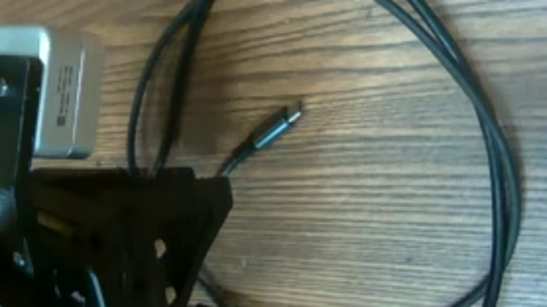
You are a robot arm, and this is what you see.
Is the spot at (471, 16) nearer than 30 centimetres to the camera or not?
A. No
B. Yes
B. Yes
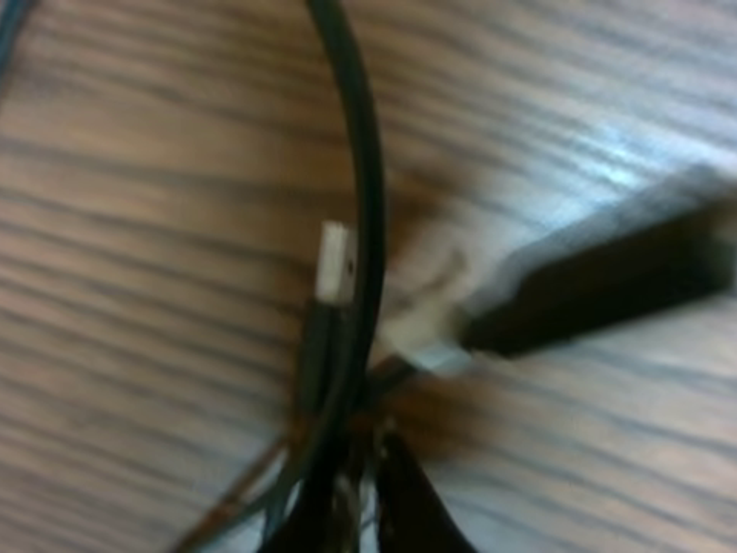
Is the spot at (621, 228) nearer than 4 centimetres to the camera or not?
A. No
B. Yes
A. No
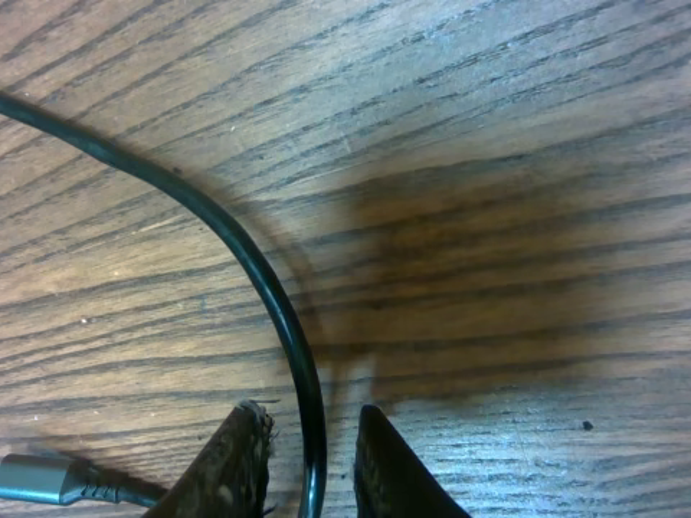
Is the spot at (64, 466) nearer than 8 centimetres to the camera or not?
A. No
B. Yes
A. No
